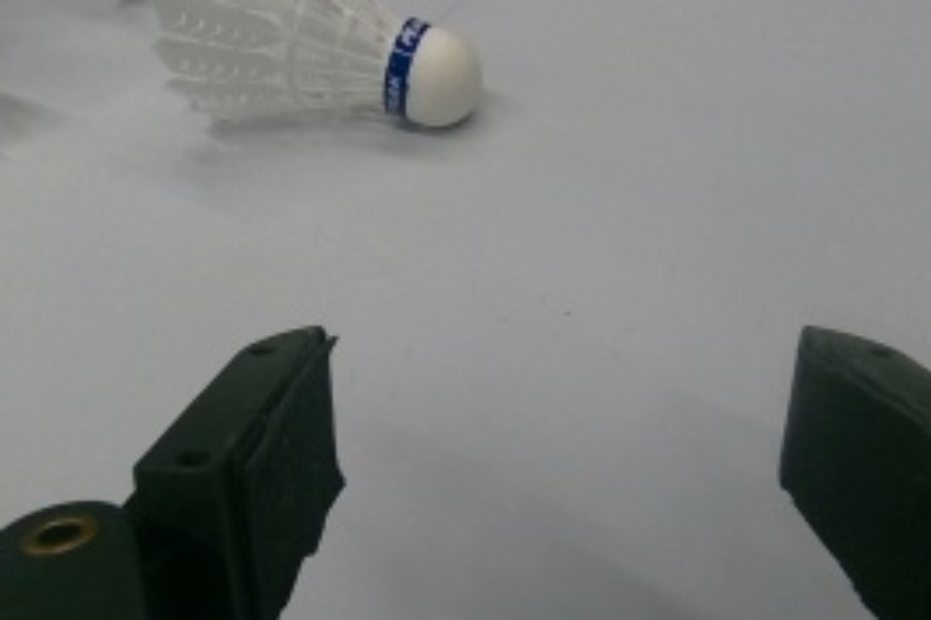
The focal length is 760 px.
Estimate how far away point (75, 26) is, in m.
0.28
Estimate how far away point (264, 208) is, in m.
0.20
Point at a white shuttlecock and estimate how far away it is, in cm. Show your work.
Position in the image: (281, 43)
Endpoints: (161, 26), (455, 36)
Size in the image = sqrt((455 - 161)^2 + (36 - 26)^2) = 294 px
True size: about 7.4 cm
Depth = focal length * true size / size in the image = 760 * 7.4 / 294 = 19.1 cm
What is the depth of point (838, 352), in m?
0.09
